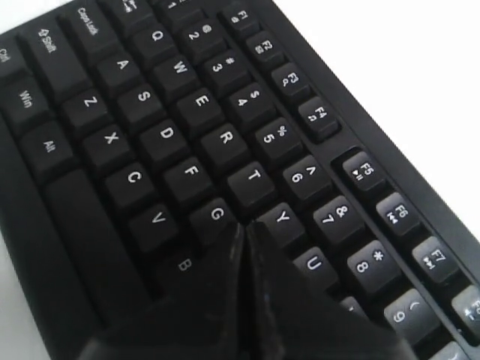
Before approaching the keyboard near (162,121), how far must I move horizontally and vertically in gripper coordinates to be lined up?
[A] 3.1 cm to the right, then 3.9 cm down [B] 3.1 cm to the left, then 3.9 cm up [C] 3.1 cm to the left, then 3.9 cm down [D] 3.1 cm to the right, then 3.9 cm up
[B] 3.1 cm to the left, then 3.9 cm up
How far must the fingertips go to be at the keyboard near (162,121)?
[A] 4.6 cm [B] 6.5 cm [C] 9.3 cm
[B] 6.5 cm
